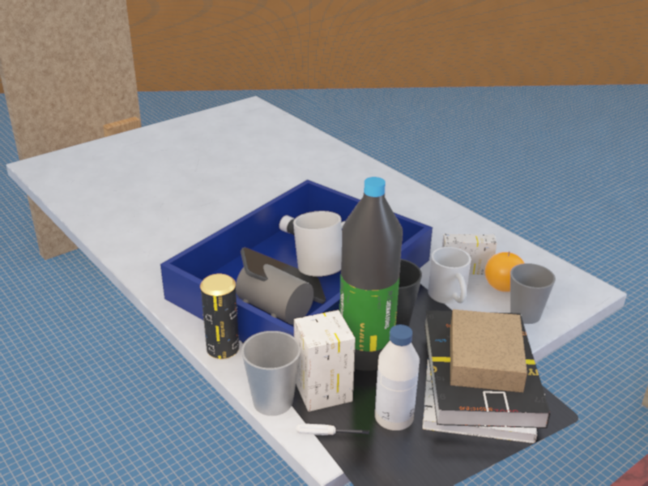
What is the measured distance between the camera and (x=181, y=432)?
2.354m

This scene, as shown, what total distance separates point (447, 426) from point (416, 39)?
3836 millimetres

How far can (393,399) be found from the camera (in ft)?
3.536

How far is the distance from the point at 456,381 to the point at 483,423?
6.9cm

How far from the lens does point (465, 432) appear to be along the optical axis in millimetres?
1103

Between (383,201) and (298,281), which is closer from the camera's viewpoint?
(383,201)

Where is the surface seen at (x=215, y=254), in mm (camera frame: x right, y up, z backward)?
(-198, -22, -1420)

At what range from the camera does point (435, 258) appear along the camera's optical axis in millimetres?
1377

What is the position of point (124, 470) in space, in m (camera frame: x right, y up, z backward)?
(-0.575, -0.654, -2.231)

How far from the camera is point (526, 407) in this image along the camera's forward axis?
1.084 m

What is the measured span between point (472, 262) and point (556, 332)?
0.206 meters

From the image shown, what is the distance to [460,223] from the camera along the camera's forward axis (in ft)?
5.240

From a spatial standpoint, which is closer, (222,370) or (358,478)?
(358,478)

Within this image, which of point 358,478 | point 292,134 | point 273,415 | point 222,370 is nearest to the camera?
point 358,478

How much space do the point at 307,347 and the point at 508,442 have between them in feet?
1.028

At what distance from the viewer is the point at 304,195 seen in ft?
5.195

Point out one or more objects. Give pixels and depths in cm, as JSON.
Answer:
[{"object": "can", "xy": [220, 316], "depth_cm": 118.1}, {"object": "cup", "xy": [274, 381], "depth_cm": 108.2}]

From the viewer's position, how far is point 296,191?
155.8 centimetres
